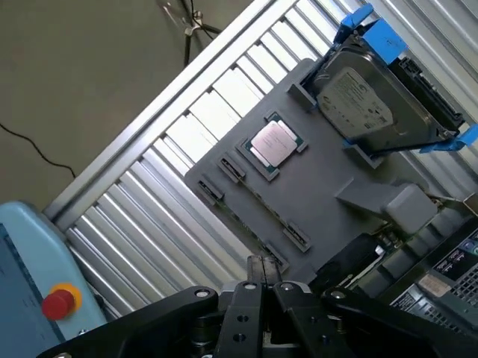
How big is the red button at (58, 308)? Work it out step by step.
True span ≈ 3.0 cm
Edge pixels: (58, 289), (58, 319)
Apparent span = 319 − 289 = 30 px
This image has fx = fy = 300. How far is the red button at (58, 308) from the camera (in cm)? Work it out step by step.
Depth = focal length × true span ÷ apparent span = 300 × 3.0 ÷ 30 = 30.0 cm
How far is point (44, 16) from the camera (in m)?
1.26
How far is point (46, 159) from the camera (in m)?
1.28
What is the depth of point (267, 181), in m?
0.35
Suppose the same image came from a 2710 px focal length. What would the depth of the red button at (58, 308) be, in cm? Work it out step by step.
Depth = focal length × true span ÷ apparent span = 2710 × 3.0 ÷ 30 = 271.0 cm
